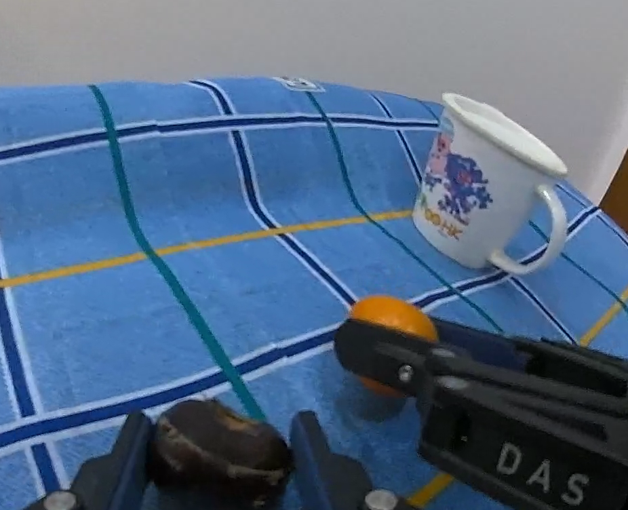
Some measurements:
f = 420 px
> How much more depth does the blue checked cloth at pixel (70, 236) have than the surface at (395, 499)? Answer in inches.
4.3 inches
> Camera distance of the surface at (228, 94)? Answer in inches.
10.1 inches
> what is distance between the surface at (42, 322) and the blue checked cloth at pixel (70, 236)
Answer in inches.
2.3 inches
